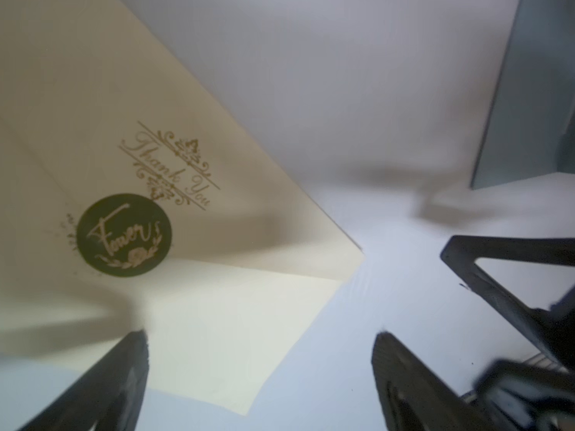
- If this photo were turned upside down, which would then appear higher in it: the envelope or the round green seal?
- The round green seal
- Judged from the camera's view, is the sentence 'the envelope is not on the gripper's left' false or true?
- False
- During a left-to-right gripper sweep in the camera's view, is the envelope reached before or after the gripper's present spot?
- Before
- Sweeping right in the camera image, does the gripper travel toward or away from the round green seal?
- Away from
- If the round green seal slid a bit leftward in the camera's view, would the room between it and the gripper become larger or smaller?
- Larger
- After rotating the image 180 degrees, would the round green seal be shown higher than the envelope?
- Yes
